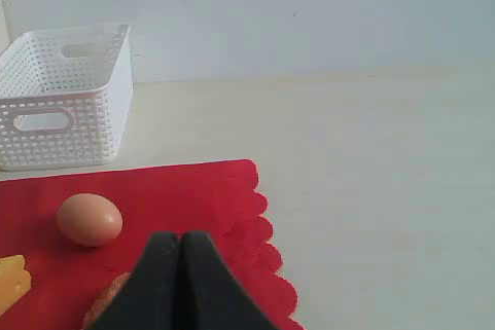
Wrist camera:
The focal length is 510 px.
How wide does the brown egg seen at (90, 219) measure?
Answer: Maybe 5.3cm.
